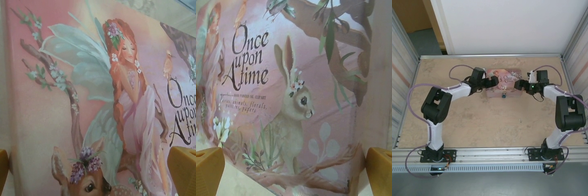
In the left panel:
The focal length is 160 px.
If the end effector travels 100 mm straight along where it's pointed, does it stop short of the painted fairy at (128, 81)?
No

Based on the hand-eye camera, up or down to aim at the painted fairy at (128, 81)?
Up

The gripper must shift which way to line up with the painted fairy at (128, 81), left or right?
Right

